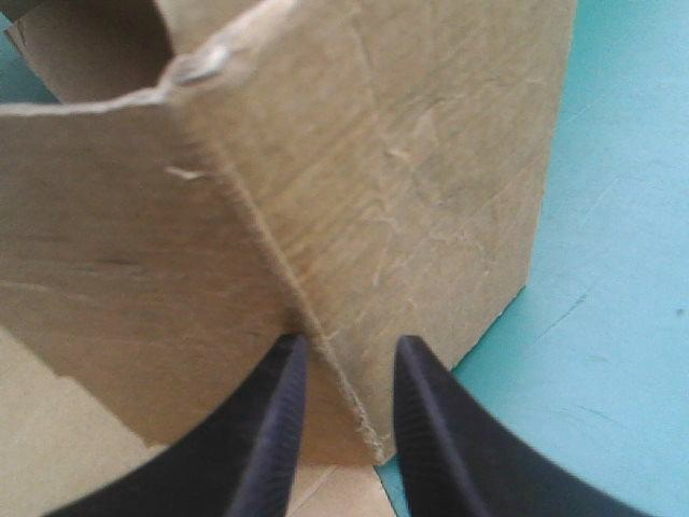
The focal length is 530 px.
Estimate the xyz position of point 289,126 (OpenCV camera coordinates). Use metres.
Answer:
(-0.009, -0.018, 0.089)

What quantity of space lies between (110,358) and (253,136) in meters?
0.116

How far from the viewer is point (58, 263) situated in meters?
0.124

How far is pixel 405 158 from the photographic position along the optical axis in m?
0.119

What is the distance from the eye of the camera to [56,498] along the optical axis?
0.784ft

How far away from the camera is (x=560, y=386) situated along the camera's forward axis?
21.0 centimetres

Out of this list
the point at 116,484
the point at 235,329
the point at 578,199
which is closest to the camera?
the point at 116,484

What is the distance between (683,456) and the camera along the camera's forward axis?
0.189 m

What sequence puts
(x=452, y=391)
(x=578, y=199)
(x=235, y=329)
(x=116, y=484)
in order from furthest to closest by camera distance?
(x=578, y=199) > (x=235, y=329) > (x=452, y=391) > (x=116, y=484)

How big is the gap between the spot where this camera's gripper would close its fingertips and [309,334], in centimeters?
1.3

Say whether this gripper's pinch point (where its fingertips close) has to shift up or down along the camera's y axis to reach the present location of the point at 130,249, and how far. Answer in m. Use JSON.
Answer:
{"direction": "up", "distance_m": 0.029}

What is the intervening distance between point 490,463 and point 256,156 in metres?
0.057

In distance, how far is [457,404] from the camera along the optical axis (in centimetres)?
8.9

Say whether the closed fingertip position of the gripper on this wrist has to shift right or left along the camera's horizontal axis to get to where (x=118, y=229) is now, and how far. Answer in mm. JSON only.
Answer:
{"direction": "left", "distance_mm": 46}

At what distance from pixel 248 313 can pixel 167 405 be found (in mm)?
94

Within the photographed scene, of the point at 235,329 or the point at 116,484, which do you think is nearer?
the point at 116,484

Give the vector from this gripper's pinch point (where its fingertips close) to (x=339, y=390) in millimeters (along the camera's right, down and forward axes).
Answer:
(-2, 11, 24)

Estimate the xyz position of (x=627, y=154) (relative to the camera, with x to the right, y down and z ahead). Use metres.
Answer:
(0.135, -0.038, 0.255)

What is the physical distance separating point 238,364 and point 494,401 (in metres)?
0.116

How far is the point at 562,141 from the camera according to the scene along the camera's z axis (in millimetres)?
267

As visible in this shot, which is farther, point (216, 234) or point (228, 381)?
point (228, 381)

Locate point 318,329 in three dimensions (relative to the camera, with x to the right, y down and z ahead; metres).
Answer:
(-0.006, 0.022, 0.121)

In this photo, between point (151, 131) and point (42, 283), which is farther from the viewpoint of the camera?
point (42, 283)

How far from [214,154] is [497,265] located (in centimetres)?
14.5

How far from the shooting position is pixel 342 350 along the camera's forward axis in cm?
13.4

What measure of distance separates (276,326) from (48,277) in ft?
0.190

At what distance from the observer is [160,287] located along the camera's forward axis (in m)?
0.120
